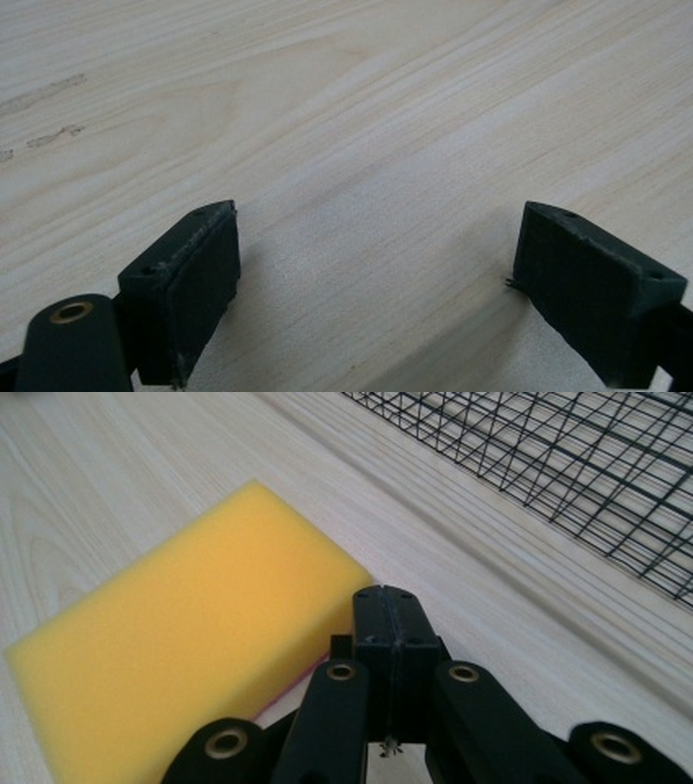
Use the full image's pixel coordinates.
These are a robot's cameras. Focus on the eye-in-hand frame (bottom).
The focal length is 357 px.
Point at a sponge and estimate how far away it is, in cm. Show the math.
Position in the image: (187, 638)
Edge pixels: (42, 744), (332, 544)
Span in pixels = √((332 − 42)² + (744 − 544)²) = 352 px
Physical span ≈ 10.5 cm
Distance from the camera = focal length × physical span ÷ span in pixels = 357 × 10.5 ÷ 352 = 10.6 cm
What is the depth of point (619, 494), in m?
0.157
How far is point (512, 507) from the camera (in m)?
0.162
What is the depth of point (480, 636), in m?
0.136
